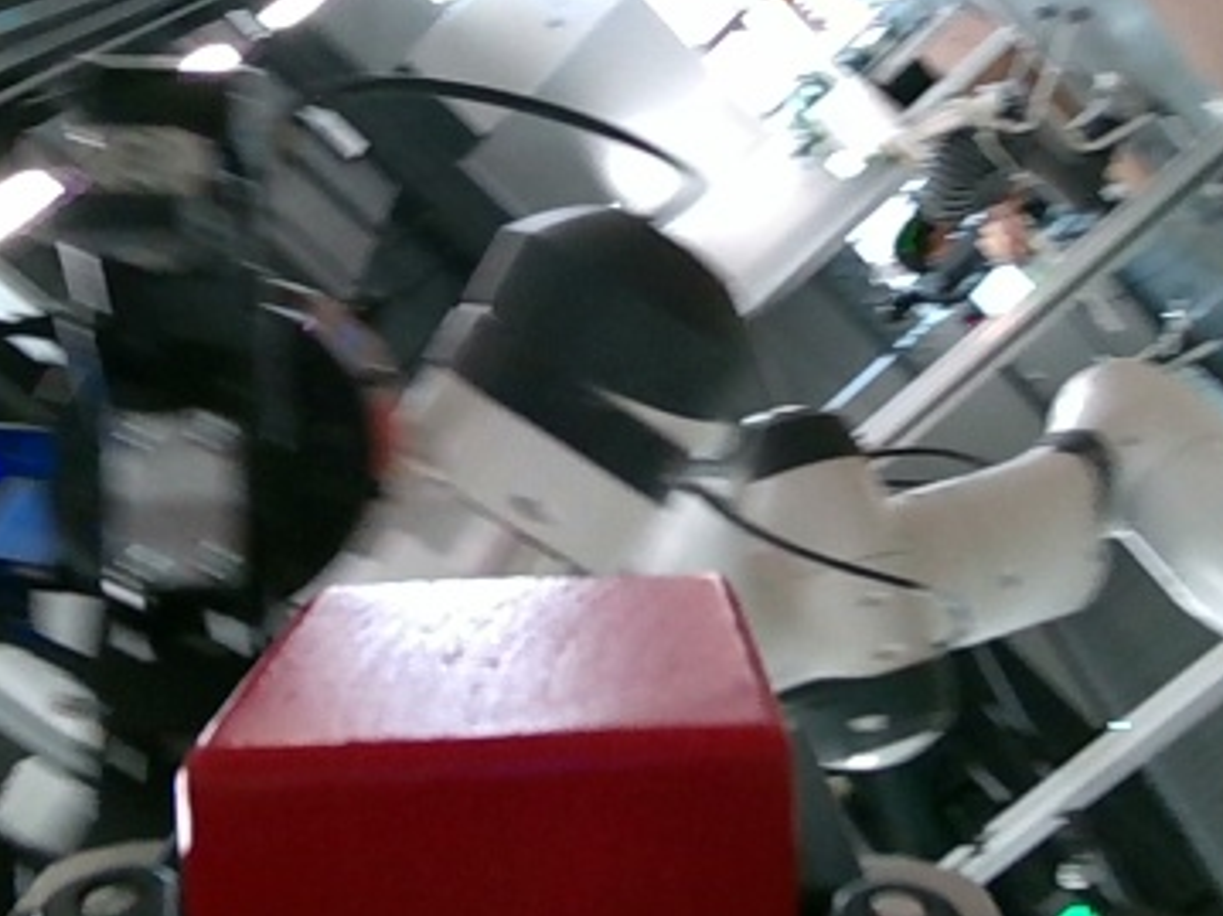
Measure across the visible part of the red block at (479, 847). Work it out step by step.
Real size ≈ 5.4 cm
Edge pixels: (182, 847), (795, 847)
Size in the image = 795 - 182 = 613 px
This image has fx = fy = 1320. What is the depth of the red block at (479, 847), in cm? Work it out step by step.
Distance from the camera = focal length · real size / size in the image = 1320 · 5.4 / 613 = 11.6 cm
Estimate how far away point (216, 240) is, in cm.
25.0
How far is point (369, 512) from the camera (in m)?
0.275
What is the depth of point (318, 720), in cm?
12.3
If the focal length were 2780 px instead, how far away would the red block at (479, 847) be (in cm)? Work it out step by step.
Distance from the camera = focal length · real size / size in the image = 2780 · 5.4 / 613 = 24.5 cm
